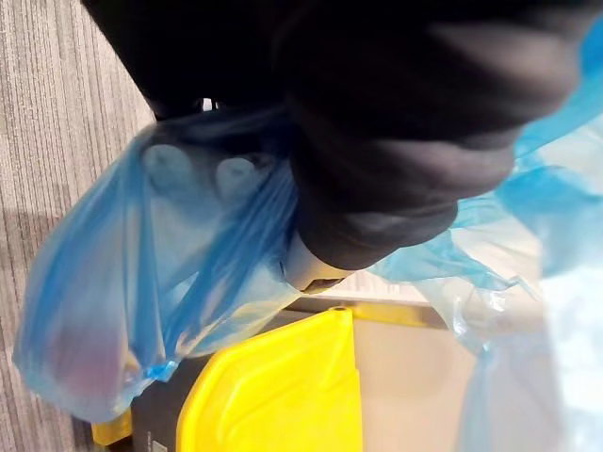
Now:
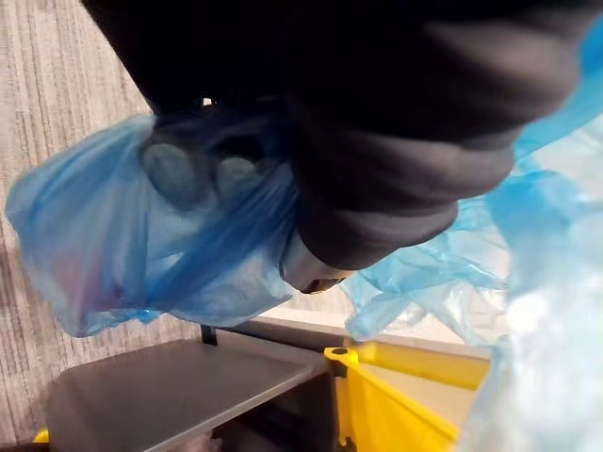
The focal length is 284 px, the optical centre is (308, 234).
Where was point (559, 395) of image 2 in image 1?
[459, 296]
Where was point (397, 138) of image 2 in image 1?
on the gripper
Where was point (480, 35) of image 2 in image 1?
on the gripper
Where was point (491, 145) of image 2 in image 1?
on the gripper
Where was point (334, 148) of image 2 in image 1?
on the gripper
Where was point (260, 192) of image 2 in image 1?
moved
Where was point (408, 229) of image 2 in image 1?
on the gripper
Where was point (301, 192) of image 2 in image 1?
on the gripper
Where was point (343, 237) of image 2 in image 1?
on the gripper
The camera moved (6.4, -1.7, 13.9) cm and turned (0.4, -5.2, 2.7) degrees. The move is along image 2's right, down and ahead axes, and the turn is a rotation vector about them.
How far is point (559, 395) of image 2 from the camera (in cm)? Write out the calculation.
Same point in image 1: (459, 296)
Lens distortion: small
Corrected for the turn = (459, 296) rotated by (-0.4, 5.2, -2.7) degrees = (497, 293)
Disparity in y = 293 − 395 = -102 px
Pixels from centre = 293 − 234 = 59 px
Depth = (focal length × move down − pixels from centre × move ahead) ÷ disparity = (284 × (-1.7) − 59 × 13.9) ÷ (-102) = (-482.8 − 820.1) ÷ (-102) = -1302.9 ÷ (-102) = 12.8 cm
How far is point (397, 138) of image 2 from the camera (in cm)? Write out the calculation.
Same point in image 1: it moves with the camera, so can't triangulate
Depth by eye ≈ 6.7 cm
